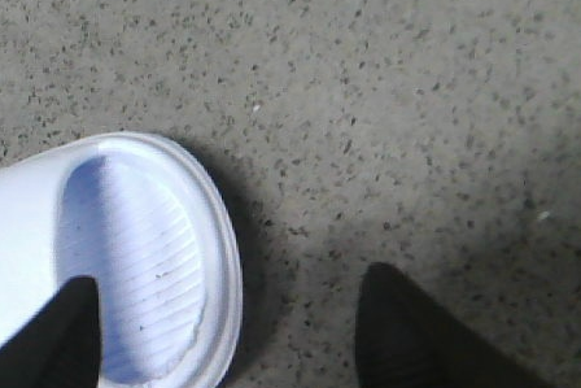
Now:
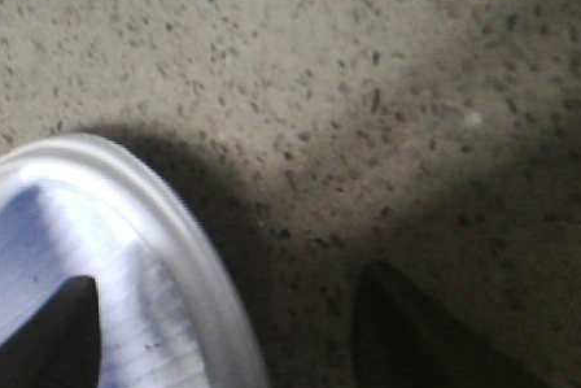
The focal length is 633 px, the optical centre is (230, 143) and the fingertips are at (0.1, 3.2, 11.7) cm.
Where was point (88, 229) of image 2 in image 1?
[134, 194]
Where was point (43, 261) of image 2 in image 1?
[93, 211]
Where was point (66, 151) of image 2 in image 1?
[136, 137]
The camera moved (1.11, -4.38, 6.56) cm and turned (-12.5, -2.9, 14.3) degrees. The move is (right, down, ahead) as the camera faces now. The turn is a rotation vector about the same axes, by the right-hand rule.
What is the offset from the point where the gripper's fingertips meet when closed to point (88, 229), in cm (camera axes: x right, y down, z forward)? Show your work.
Same point in image 1: (134, 194)
Lens distortion: small
Without the rotation = (134, 194) rotated by (12.5, 2.9, -14.3) degrees = (164, 75)
Shift in y = 75 - 229 = -154 px
Pixels from centre = 75 - 143 = -68 px
Depth = (focal length × move down - pixels from centre × move ahead) / shift = (633 × (-4.38) - (-68) × 6.56) / (-154) = (-2772.54 - (-446.08)) / (-154) = -2326.46 / (-154) = 15.1 cm
Right of the camera = (x - centre x) × depth / focal length = (88 - 230) × 15.1 / 633 = -3.4 cm
Down from the camera = (y - centre y) × depth / focal length = (229 - 143) × 15.1 / 633 = 2.1 cm
From the fingertips = (right, down, depth) - fingertips = (-3.4, 2.1, 15.1) - (0.1, 3.2, 11.7) = (-3.5, -1.1, 3.4) cm
If I closed now, would that point be between the fingertips? no
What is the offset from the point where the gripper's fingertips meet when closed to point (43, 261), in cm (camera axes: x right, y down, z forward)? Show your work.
Same point in image 1: (93, 211)
Lens distortion: small
Without the rotation = (93, 211) rotated by (12.5, 2.9, -14.3) degrees = (130, 101)
Shift in y = 101 - 261 = -160 px
Pixels from centre = 101 - 143 = -42 px
Depth = (focal length × move down - pixels from centre × move ahead) / shift = (633 × (-4.38) - (-42) × 6.56) / (-160) = (-2772.54 - (-275.52)) / (-160) = -2497.02 / (-160) = 15.6 cm
Right of the camera = (x - centre x) × depth / focal length = (43 - 230) × 15.6 / 633 = -4.6 cm
Down from the camera = (y - centre y) × depth / focal length = (261 - 143) × 15.6 / 633 = 2.9 cm
From the fingertips = (right, down, depth) - fingertips = (-4.6, 2.9, 15.6) - (0.1, 3.2, 11.7) = (-4.7, -0.3, 3.9) cm
If I closed now, would that point be between the fingertips? no
